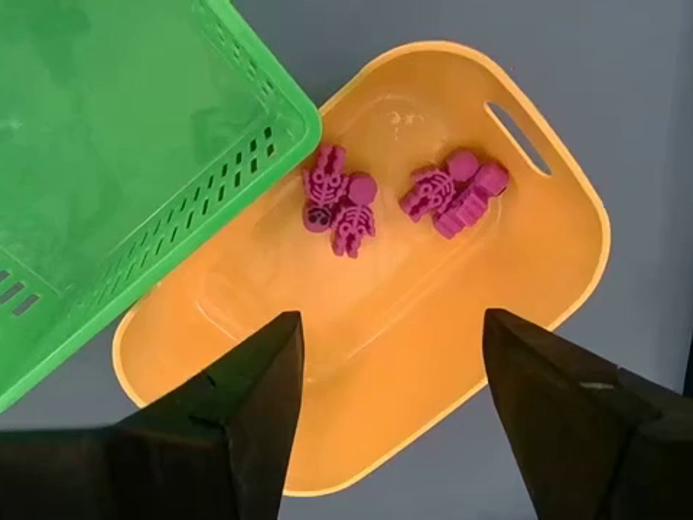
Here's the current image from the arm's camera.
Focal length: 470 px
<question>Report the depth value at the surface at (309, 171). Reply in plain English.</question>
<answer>The surface at (309, 171) appears at a camera distance of 18.1 centimetres.</answer>
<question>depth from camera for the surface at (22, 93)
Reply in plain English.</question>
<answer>Seen from the camera, the surface at (22, 93) lies at a depth of 17.1 centimetres.</answer>
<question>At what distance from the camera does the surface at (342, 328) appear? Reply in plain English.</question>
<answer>From where the picture was taken, the surface at (342, 328) is about 21.7 centimetres away.</answer>
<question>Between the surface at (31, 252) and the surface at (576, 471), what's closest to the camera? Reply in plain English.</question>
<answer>Of the surface at (576, 471) and the surface at (31, 252), the one nearer the lens is the surface at (576, 471).</answer>
